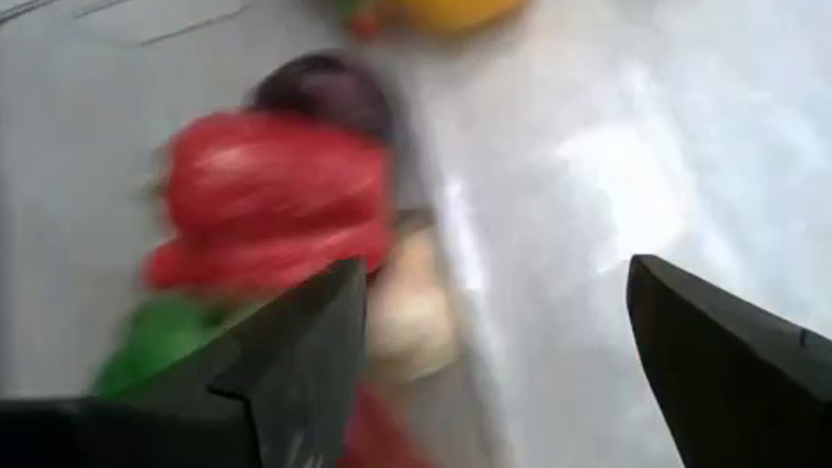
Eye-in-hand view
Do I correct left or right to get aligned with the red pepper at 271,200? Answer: left
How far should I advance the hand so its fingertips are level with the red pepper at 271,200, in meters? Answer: 0.081 metres
